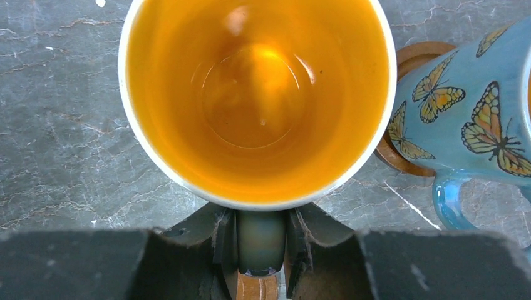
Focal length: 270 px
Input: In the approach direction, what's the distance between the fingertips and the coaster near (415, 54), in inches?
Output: Something like 4.5 inches.
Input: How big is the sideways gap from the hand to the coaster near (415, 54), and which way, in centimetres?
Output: Should be 12.3 centimetres right.
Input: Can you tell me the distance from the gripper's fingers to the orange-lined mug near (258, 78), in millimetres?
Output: approx 57 millimetres
